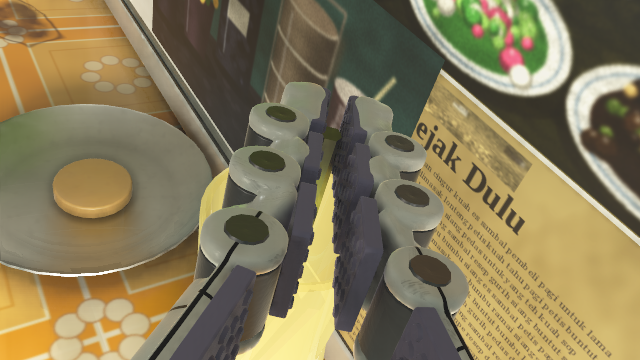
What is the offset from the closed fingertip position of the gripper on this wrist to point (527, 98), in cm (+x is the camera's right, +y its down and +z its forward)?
(7.6, -2.3, 5.7)

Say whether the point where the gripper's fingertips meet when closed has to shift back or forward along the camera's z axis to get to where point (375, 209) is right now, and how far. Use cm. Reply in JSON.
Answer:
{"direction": "back", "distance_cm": 4.0}

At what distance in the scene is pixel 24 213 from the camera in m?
0.417

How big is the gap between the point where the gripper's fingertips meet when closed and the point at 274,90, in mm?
226

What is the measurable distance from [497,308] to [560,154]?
0.256 ft

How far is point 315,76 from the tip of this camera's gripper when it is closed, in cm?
18.1

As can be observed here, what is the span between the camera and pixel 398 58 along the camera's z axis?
0.260 m

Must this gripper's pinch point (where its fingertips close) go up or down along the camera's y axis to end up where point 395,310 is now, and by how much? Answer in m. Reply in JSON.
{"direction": "down", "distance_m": 0.030}

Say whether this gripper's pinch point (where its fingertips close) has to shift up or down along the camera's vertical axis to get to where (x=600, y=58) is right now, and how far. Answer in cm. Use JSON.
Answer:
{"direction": "up", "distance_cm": 3.3}

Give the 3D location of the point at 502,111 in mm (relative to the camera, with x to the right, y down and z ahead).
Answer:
(73, -27, 217)

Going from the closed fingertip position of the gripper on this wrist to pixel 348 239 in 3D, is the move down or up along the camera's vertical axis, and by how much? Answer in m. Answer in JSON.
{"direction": "down", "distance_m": 0.020}

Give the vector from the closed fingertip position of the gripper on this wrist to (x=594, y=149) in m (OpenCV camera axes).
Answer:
(0.093, -0.003, 0.039)

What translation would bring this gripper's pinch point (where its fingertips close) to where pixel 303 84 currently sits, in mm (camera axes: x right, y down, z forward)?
(-7, -19, 4)

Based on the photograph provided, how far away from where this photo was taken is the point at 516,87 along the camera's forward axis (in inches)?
8.26

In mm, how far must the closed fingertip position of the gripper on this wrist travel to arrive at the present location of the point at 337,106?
164

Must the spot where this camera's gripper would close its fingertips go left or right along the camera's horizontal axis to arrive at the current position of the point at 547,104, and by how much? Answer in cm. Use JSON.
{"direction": "right", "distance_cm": 8.1}

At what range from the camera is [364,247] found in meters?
0.099

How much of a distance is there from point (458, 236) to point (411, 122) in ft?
0.191

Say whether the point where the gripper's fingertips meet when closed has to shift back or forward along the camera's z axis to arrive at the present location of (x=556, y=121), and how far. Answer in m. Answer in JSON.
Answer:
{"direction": "forward", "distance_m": 0.049}

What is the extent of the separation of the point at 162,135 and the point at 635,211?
40.9cm
